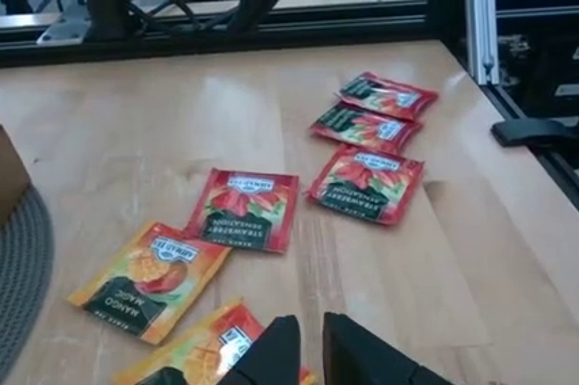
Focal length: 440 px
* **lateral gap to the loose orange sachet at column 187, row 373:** left by 5 centimeters
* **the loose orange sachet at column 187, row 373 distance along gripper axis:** 8 centimeters
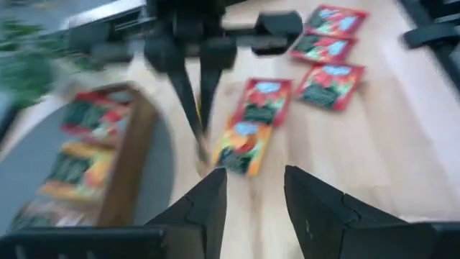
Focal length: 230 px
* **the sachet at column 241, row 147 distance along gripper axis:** 17 centimeters
